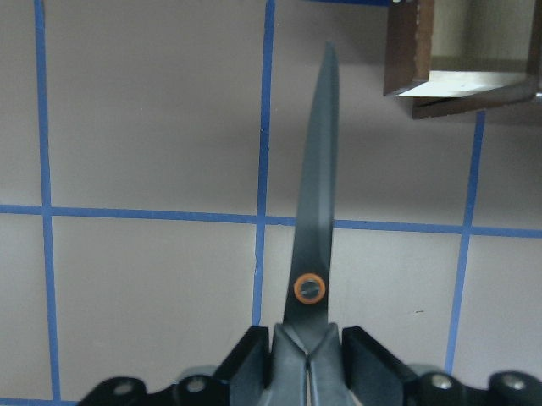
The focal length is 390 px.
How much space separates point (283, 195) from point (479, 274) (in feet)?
0.827

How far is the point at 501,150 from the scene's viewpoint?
0.441 meters

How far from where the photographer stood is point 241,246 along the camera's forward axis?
0.452 m

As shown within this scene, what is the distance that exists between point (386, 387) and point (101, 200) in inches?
15.99

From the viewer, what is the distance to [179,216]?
0.444m

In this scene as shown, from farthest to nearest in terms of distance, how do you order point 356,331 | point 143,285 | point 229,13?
point 143,285
point 229,13
point 356,331

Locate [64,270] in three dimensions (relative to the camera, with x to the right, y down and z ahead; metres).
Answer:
(-0.242, 0.079, 0.451)

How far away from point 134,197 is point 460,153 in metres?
0.369

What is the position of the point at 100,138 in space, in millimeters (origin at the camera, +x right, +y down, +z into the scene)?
(-191, -70, 428)

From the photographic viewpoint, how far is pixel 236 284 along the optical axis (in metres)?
0.459

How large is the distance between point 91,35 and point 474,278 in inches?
20.01

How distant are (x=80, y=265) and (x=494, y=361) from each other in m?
0.512

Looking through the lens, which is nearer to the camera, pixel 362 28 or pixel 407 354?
pixel 362 28

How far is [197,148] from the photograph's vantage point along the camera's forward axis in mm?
432

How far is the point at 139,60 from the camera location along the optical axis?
41.6 centimetres

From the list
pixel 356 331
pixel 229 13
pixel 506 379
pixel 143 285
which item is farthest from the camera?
pixel 143 285

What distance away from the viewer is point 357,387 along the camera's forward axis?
0.404 feet

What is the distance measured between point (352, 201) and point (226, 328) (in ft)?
0.695

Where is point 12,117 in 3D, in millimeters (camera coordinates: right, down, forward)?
(-284, -92, 422)

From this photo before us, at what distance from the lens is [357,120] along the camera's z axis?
0.432 metres

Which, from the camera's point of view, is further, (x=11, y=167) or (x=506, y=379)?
(x=11, y=167)

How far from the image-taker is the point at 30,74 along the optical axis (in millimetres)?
416

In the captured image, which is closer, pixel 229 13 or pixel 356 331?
pixel 356 331
